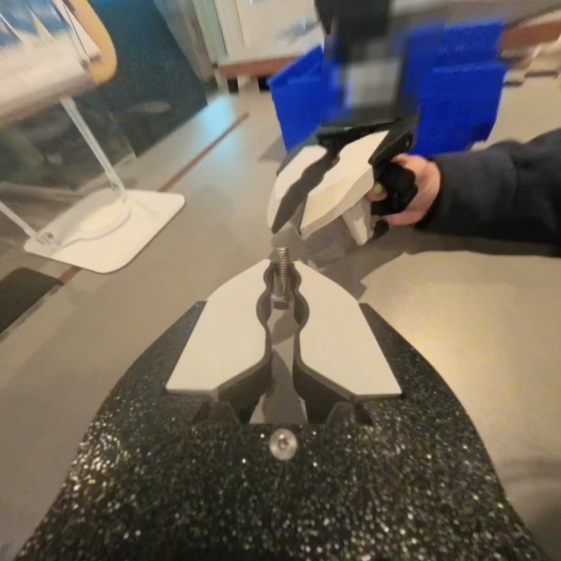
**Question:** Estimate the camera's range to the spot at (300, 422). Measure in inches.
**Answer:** 6.5

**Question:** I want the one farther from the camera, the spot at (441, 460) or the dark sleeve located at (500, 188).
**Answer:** dark sleeve located at (500, 188)

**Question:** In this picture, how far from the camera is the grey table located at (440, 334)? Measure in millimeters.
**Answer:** 188

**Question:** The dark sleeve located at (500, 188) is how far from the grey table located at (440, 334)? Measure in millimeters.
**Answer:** 146

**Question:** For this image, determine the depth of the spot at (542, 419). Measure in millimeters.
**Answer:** 146

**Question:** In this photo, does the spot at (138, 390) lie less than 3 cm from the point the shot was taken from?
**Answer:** no

